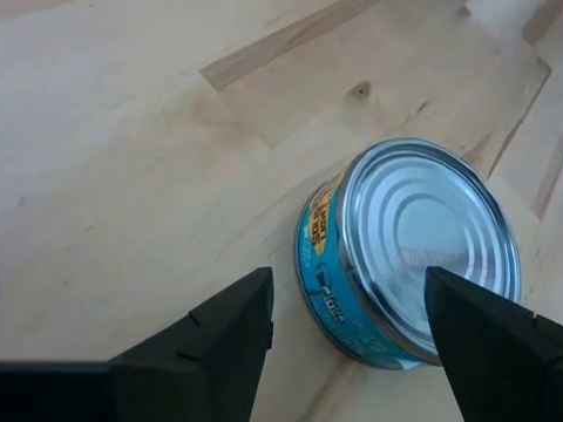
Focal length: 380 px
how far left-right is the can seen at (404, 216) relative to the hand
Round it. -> Centering the tool tip on the can seen at (404, 216) calls for a sideways translation of 0.02 m right.
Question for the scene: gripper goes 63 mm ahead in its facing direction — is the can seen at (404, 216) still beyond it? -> No
